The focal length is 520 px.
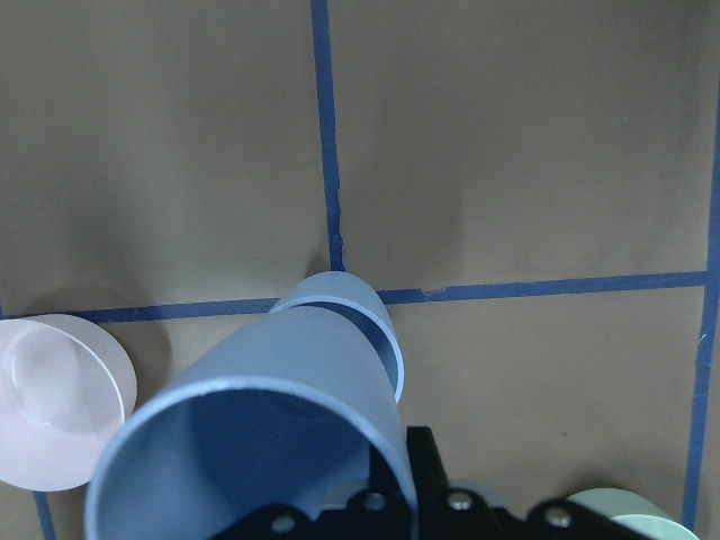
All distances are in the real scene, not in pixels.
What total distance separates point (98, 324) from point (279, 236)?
0.462 feet

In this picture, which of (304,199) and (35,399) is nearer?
(304,199)

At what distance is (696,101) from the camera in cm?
31.1

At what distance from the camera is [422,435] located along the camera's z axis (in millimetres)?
150

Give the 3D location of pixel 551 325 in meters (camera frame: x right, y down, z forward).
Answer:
(0.126, 0.036, 0.346)

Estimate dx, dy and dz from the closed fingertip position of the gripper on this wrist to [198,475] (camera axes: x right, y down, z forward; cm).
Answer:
(-6.9, 1.3, 2.2)

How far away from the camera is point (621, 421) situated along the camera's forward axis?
1.185ft

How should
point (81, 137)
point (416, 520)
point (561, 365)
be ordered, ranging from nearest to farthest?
point (416, 520)
point (81, 137)
point (561, 365)

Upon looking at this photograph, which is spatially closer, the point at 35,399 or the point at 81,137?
the point at 81,137

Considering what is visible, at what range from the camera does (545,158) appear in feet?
1.053

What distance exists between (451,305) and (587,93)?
0.502 ft

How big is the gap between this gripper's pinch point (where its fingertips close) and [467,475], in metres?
0.239

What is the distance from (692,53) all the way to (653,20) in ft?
0.101

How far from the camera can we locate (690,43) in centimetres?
30.3

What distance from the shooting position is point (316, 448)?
0.214m

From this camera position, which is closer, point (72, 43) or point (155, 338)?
point (72, 43)

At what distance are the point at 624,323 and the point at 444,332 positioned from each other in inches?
4.67

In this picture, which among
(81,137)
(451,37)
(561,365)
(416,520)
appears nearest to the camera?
(416,520)

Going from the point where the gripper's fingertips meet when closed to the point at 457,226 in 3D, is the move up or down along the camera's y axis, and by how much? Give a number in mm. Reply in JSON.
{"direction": "up", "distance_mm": 87}

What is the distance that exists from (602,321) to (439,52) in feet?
0.661

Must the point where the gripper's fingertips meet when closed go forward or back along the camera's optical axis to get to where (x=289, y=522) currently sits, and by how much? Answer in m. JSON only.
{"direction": "back", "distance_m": 0.055}

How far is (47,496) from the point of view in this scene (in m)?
0.387

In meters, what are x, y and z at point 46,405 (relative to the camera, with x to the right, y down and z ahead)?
(-0.221, 0.094, 0.365)

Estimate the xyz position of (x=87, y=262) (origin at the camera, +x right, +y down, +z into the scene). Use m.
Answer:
(-0.182, -0.006, 0.347)

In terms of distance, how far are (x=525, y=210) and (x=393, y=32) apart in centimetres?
13.5

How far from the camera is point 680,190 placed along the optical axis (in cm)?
32.4

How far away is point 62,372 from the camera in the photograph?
0.359 m
